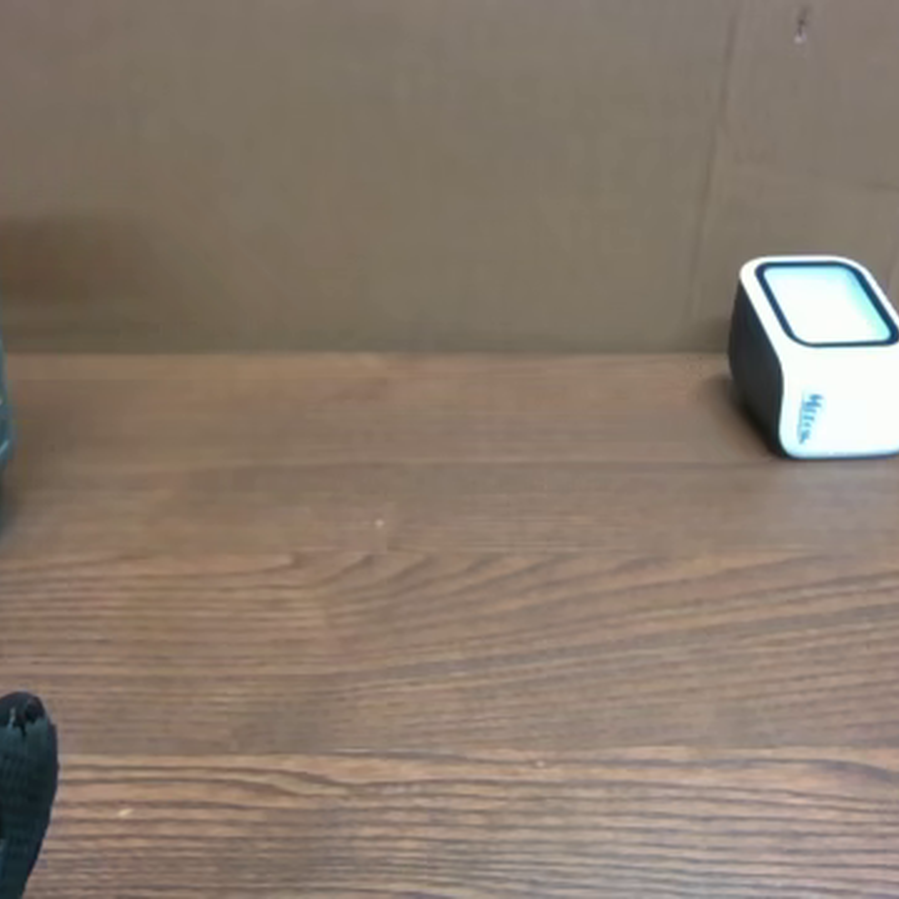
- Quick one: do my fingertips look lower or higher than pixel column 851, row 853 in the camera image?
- In the camera image, the fingertips appear higher than pixel column 851, row 853.
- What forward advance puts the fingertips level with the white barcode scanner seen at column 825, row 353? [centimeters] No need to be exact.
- Only counting the approach direction, the white barcode scanner seen at column 825, row 353 is forward of the fingertip plane by 36 cm.
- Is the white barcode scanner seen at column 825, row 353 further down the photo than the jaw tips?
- No.
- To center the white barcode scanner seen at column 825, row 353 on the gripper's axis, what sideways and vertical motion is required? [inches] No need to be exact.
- To line the gripper up with the white barcode scanner seen at column 825, row 353 in its own frame, it should move 8 in to the right and 3 in down.
